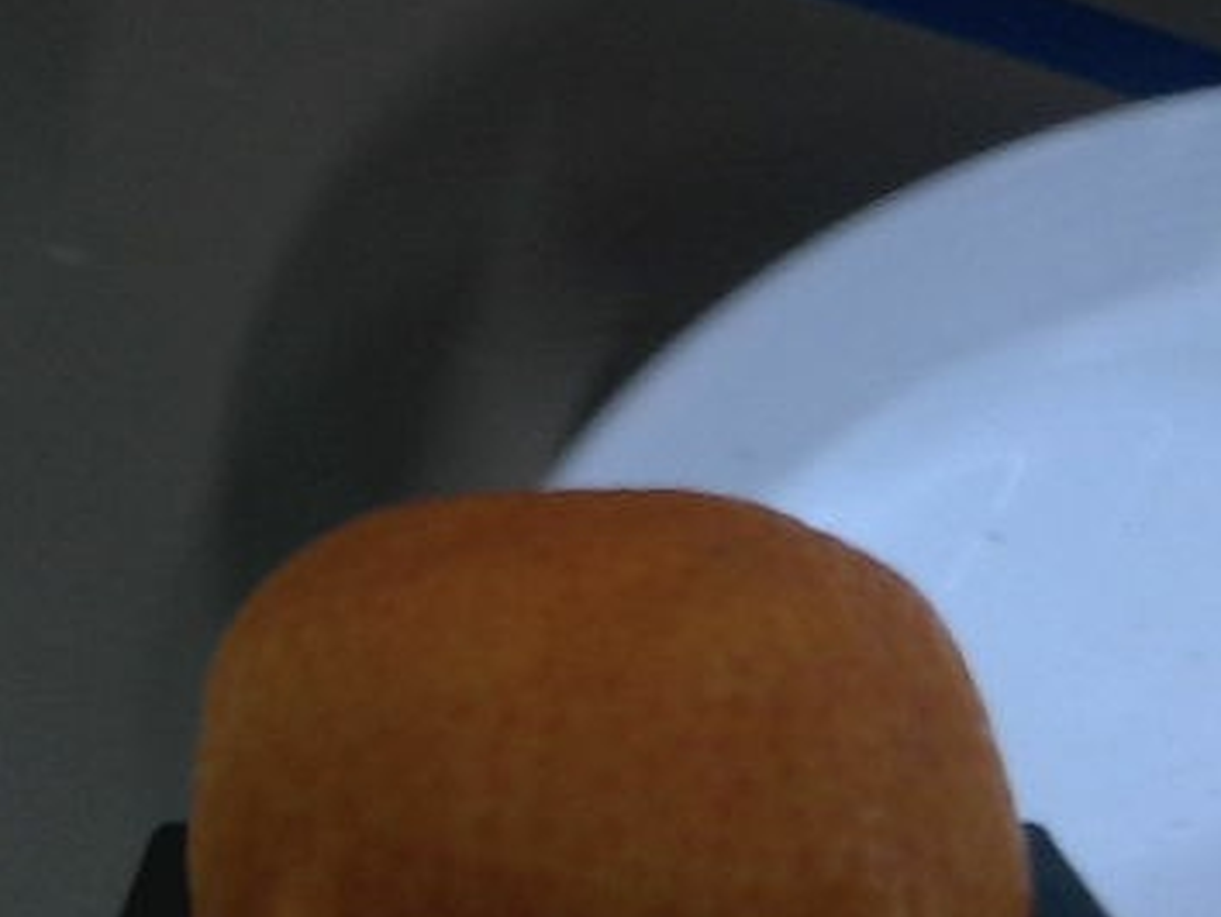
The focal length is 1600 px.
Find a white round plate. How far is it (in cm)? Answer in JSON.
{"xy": [1181, 387], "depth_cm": 24.0}
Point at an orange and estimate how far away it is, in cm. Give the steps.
Position in the image: (605, 835)
Edge pixels: (194, 818), (1015, 818)
Span in pixels = 1015 - 194 = 821 px
True span: about 7.0 cm
Depth = focal length * true span / span in pixels = 1600 * 7.0 / 821 = 13.6 cm
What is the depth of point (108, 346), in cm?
23.7
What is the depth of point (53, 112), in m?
0.220
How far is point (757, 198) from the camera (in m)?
0.231
